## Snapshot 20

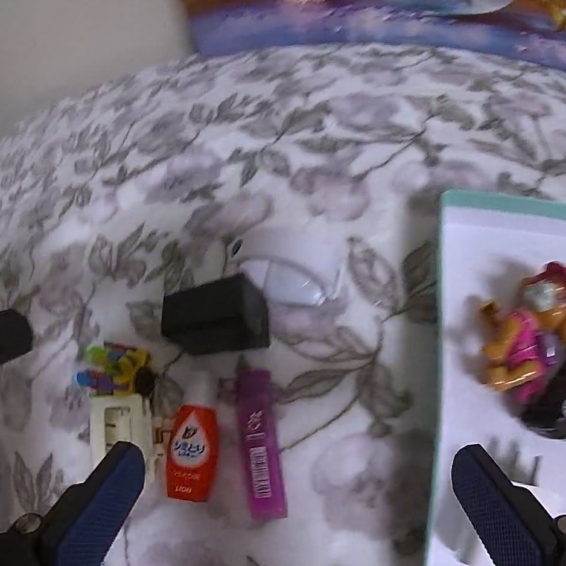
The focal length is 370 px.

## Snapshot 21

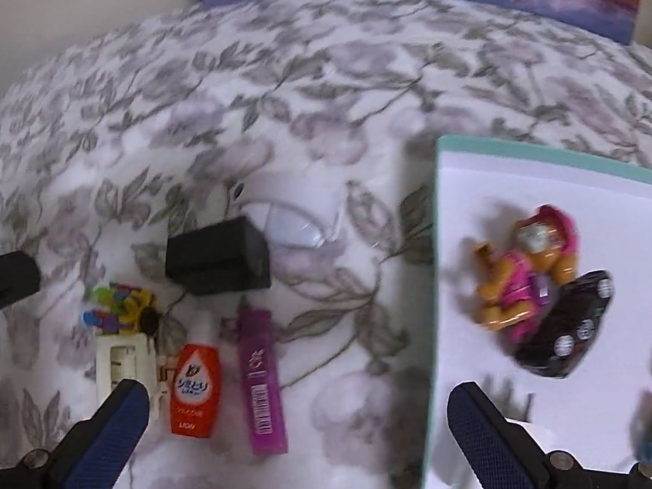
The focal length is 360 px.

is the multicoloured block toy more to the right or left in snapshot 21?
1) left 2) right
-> 1) left
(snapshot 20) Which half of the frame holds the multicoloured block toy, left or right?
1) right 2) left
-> 2) left
